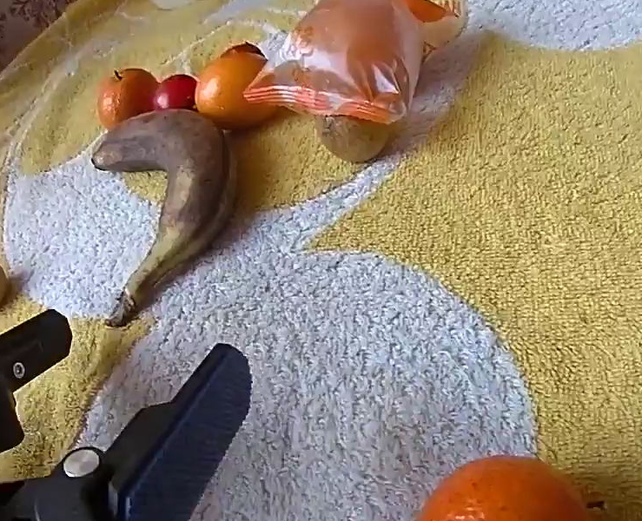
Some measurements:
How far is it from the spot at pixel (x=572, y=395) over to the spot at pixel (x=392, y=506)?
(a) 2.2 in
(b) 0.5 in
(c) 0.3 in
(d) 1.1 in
(a) 2.2 in
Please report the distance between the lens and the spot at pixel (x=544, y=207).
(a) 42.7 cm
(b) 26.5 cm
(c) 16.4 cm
(c) 16.4 cm
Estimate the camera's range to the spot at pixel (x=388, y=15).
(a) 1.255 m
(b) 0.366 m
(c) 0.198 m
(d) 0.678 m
(c) 0.198 m
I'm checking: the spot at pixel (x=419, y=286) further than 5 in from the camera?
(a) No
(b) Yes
(b) Yes
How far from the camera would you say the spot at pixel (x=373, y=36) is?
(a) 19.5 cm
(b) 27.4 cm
(a) 19.5 cm
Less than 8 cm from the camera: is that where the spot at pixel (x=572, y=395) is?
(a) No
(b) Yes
(a) No
